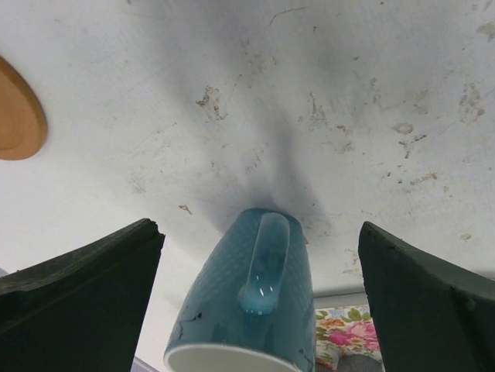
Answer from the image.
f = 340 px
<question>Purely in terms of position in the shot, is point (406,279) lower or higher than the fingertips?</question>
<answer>Lower</answer>
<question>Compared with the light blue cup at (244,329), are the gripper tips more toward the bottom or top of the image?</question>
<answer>Top</answer>
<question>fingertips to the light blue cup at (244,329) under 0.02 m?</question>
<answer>No</answer>
